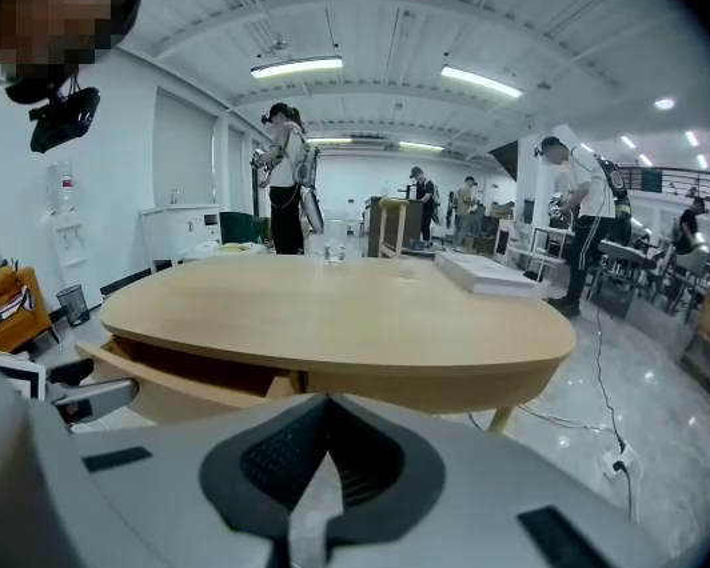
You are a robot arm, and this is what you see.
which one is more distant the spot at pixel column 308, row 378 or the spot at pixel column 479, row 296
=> the spot at pixel column 479, row 296
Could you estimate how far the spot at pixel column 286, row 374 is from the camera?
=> ~0.21 m
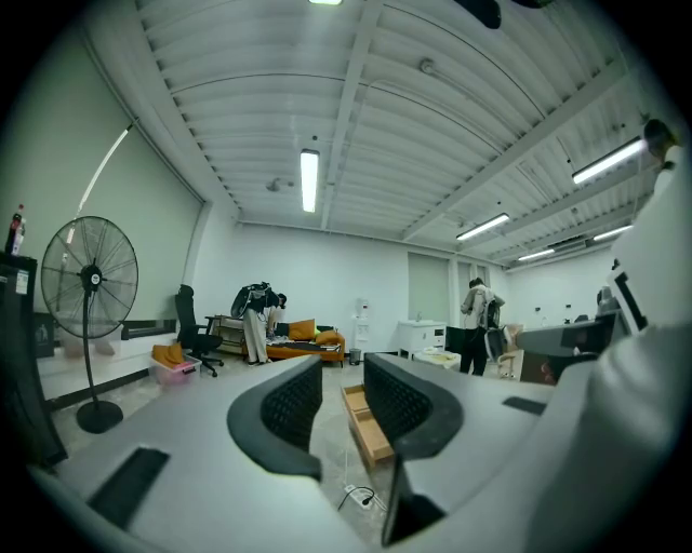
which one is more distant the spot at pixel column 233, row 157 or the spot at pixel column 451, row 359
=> the spot at pixel column 451, row 359
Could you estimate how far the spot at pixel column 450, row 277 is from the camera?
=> ~4.36 m
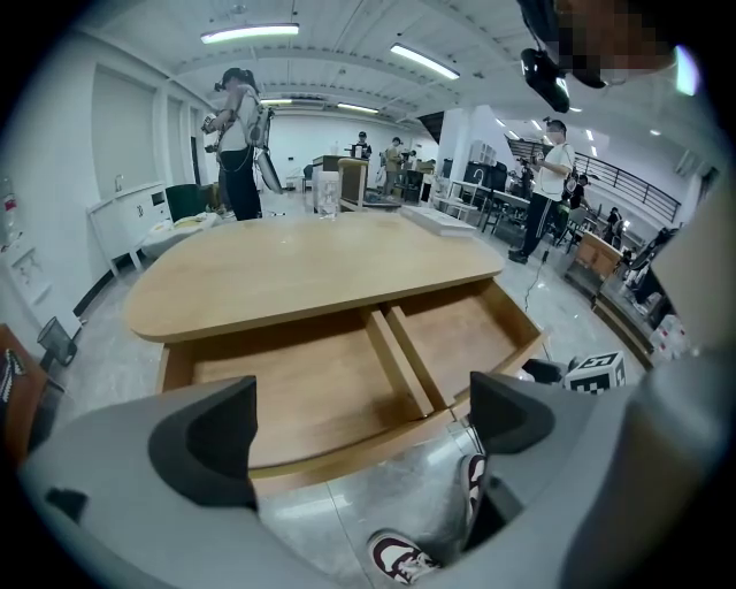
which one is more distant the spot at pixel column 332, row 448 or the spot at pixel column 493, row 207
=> the spot at pixel column 493, row 207
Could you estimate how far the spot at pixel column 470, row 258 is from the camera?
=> ~0.40 m
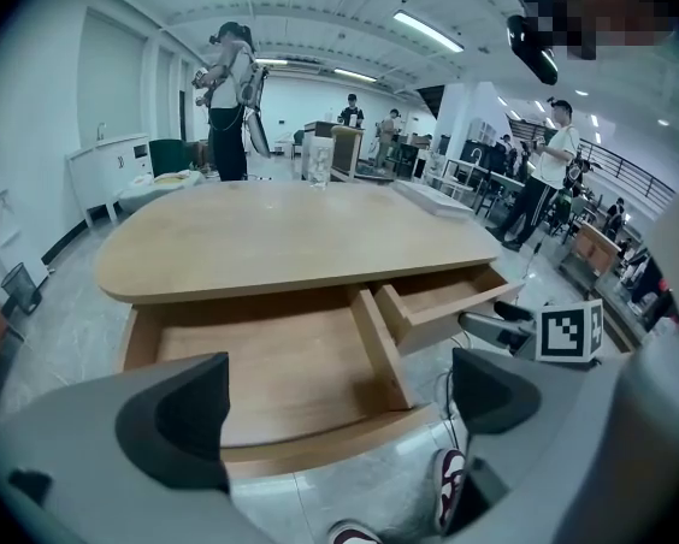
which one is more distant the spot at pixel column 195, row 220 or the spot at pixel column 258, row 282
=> the spot at pixel column 195, row 220
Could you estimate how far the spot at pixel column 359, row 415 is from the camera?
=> ~0.20 m
